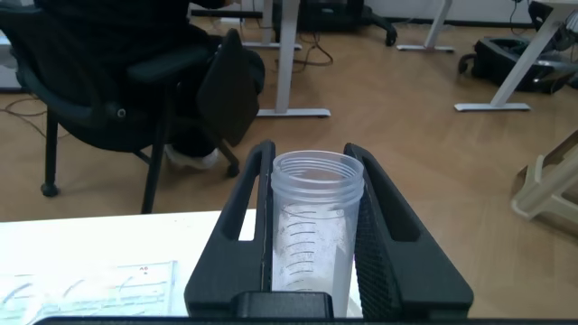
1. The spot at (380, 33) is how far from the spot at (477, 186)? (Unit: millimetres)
Approx. 1893 millimetres.
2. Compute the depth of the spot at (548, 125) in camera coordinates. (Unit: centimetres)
Approx. 187 centimetres.
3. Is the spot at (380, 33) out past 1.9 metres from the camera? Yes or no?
Yes.
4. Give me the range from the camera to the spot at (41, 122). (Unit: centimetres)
Approx. 149 centimetres.
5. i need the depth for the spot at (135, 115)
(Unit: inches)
Approx. 30 inches.
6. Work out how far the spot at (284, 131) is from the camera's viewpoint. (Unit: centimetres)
Approx. 160 centimetres.
